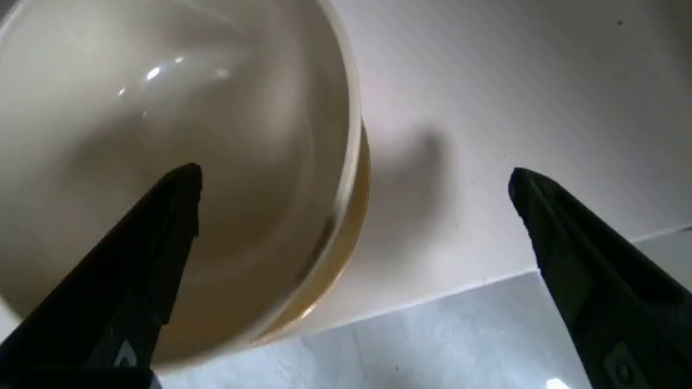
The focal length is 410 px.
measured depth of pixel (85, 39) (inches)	5.6
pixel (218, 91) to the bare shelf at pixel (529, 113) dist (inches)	4.9
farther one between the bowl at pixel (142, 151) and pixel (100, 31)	bowl at pixel (142, 151)
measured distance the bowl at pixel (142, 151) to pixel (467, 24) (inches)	5.8
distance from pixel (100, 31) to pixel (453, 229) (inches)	6.1
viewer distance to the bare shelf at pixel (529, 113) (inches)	6.6
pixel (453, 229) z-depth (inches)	6.7
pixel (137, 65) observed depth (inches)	6.1
